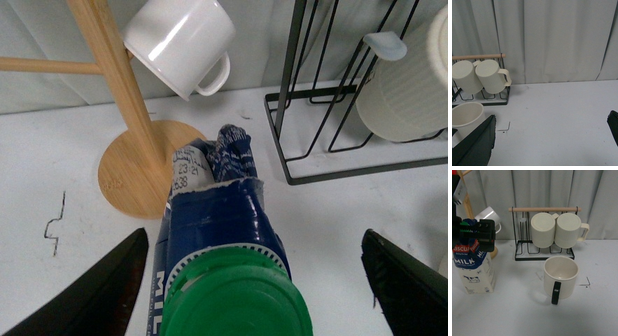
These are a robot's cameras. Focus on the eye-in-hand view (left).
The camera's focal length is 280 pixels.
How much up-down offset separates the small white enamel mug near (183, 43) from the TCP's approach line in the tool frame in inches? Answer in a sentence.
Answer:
In the eye-in-hand camera, the up/down gap between the gripper's aim and the small white enamel mug near (183, 43) is 2.0 inches up.
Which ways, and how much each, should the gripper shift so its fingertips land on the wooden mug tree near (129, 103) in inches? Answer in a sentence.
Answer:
Using the gripper's own axes, the move from the fingertips to the wooden mug tree near (129, 103) is 3.2 inches left, 0.3 inches up and 5.4 inches forward.
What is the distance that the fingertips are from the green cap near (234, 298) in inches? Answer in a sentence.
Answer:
The green cap near (234, 298) is located 2.0 inches from the end effector's fingertips.
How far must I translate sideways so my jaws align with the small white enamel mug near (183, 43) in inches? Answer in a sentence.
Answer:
Measured left/right from the fingertips, the small white enamel mug near (183, 43) sits 1.4 inches left.
